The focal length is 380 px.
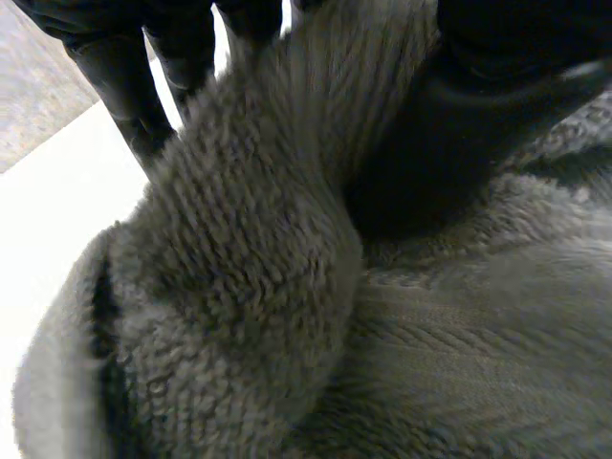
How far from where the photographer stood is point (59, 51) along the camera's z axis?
496mm

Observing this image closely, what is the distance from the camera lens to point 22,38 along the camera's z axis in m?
0.466

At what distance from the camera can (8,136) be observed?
18.71 inches

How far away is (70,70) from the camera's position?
1.667 ft

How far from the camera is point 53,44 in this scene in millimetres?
489

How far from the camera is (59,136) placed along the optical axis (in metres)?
0.479

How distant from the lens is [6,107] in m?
0.469

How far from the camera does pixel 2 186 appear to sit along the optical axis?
423 mm
